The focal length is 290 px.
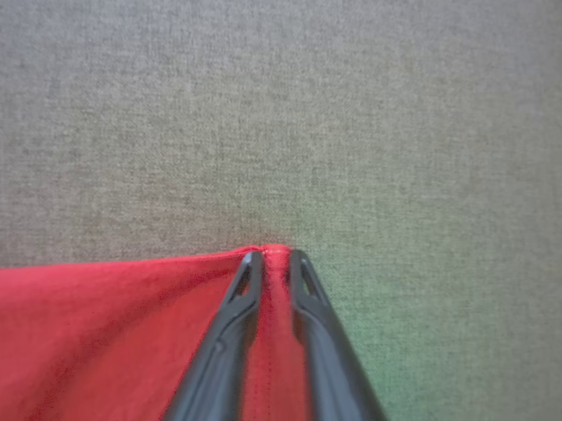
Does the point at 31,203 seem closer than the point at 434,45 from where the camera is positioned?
Yes

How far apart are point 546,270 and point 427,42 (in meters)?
0.099

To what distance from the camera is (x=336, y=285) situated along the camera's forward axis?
0.326ft

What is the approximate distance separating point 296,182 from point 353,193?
2.1 centimetres

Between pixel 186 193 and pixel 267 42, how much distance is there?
0.062 meters

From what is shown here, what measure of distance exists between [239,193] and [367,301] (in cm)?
5.8

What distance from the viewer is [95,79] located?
0.326ft

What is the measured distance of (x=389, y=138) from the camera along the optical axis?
0.355 feet

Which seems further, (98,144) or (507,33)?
(507,33)

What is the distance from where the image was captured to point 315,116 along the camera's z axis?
106mm

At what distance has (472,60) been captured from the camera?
0.118 m

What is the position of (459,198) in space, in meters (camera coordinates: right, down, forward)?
(0.066, -0.004, 0.109)

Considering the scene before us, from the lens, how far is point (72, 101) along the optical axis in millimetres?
97

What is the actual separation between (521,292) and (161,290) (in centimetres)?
13.1

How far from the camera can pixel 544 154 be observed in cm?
11.6

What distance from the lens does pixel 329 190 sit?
0.103 m

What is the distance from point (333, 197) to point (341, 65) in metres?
0.049

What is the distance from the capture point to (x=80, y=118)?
97 millimetres

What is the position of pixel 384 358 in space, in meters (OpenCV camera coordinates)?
(0.037, 0.052, 0.099)

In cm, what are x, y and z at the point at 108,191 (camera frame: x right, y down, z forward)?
(-5.7, -0.6, 9.4)
